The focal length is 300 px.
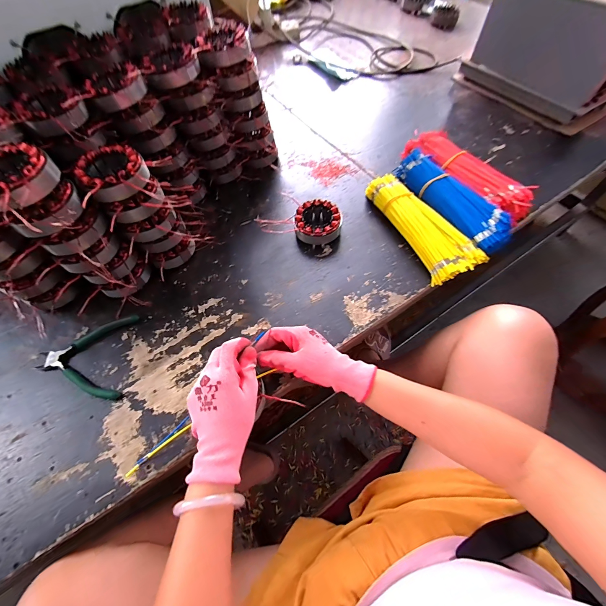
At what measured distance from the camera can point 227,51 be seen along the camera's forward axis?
480 mm

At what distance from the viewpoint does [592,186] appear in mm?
1076

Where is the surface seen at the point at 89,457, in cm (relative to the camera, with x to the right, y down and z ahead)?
(-27.7, 20.0, 38.8)

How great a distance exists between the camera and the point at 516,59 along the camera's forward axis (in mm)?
696

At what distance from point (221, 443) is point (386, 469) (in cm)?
32.8

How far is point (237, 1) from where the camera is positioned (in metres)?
0.896

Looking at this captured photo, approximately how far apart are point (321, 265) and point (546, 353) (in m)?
0.353

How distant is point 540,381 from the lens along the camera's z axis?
0.399m

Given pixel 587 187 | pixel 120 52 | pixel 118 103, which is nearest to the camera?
pixel 118 103

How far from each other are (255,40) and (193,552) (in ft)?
3.969

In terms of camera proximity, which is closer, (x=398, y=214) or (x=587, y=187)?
(x=398, y=214)

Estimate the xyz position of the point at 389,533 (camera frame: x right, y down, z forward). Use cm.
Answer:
(10.0, 26.8, 34.8)

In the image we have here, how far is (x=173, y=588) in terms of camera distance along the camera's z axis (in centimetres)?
26.4

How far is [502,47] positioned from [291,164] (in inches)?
22.63

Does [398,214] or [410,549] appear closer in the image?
[410,549]

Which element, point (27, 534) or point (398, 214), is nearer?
point (27, 534)

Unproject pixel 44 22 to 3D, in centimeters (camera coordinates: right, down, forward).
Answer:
(-42.8, -46.4, 49.5)

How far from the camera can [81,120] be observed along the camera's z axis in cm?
43.0

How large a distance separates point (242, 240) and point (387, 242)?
0.272 meters

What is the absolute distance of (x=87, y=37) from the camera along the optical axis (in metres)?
0.527

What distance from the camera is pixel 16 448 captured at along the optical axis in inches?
15.64

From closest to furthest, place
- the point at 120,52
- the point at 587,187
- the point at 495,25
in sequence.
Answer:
the point at 120,52 → the point at 495,25 → the point at 587,187

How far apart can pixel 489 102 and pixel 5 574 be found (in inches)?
47.04
